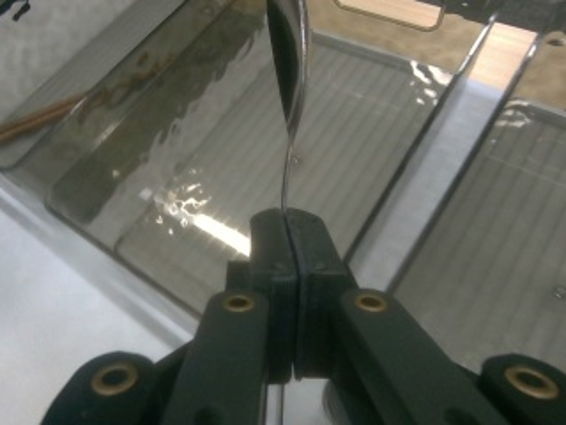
[INFO] closer to camera (the spot at x=356, y=160 vs the spot at x=220, y=328): The spot at x=220, y=328
[INFO] the spot at x=142, y=140 depth from viewpoint: 238mm
[INFO] the spot at x=4, y=52 camera depth: 303mm
[INFO] depth at the spot at x=289, y=347: 81mm
[INFO] the spot at x=4, y=52 / the spot at x=142, y=140 distance: 183mm
[INFO] viewer distance to the spot at x=53, y=172: 230mm
[INFO] distance between the spot at x=289, y=347 and the spot at x=53, y=172: 215mm
[INFO] true distance the spot at x=356, y=160 to the spot at x=16, y=85: 305mm
